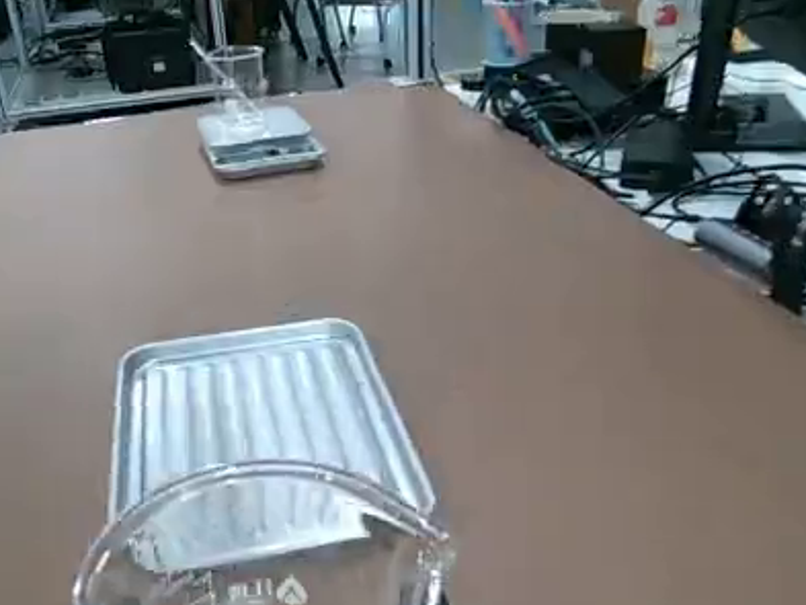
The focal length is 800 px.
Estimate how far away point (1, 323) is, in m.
0.74
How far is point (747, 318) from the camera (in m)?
0.66
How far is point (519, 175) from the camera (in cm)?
98.5
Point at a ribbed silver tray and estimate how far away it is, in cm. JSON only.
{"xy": [292, 390], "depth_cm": 60.3}
